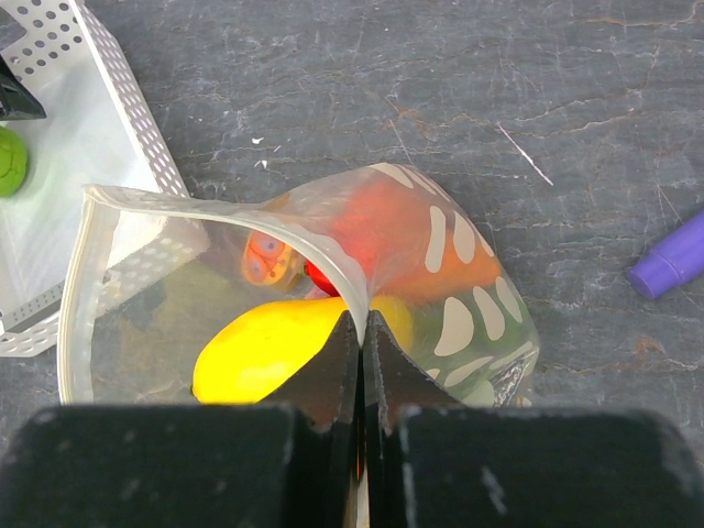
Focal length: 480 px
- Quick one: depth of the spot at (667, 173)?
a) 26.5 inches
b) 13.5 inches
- b)
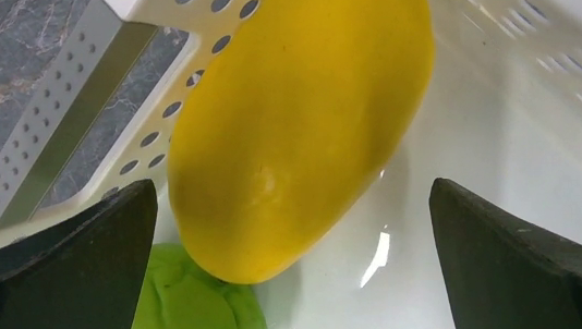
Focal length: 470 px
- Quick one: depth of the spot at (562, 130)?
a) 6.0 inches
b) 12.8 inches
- a)
